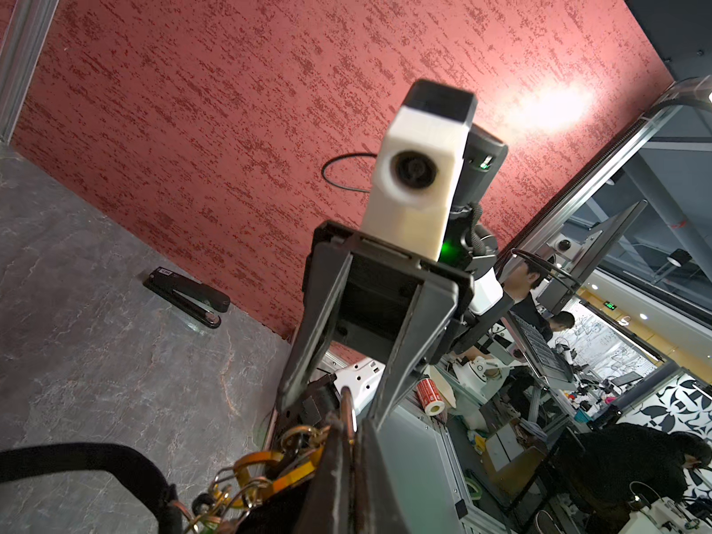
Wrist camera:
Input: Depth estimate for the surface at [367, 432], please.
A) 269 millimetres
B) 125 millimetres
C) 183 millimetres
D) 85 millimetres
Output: D) 85 millimetres
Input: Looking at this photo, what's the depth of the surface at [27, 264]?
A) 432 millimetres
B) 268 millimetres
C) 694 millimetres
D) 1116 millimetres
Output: A) 432 millimetres
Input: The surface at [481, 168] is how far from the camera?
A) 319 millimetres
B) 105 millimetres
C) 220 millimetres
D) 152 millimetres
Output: C) 220 millimetres
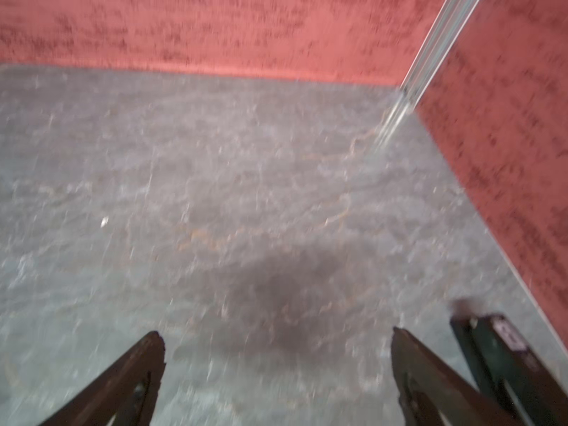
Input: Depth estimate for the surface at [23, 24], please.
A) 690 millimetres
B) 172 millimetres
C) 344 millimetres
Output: C) 344 millimetres
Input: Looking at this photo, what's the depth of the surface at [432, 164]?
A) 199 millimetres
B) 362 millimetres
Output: B) 362 millimetres
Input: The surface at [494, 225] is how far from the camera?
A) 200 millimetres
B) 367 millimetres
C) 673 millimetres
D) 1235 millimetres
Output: B) 367 millimetres
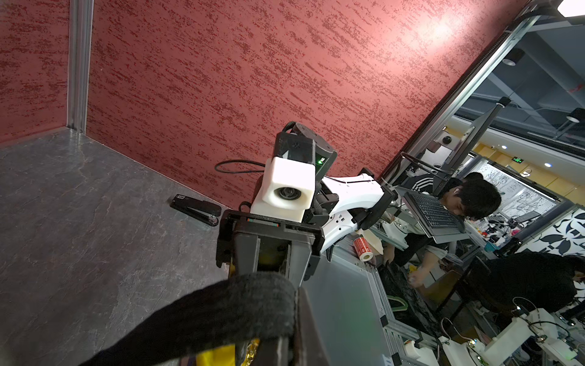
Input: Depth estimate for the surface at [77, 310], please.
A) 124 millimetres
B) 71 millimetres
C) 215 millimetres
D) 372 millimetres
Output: D) 372 millimetres
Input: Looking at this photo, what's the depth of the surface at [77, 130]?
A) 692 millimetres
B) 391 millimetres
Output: A) 692 millimetres
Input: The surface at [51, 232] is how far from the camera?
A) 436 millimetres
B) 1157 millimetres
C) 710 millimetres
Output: A) 436 millimetres
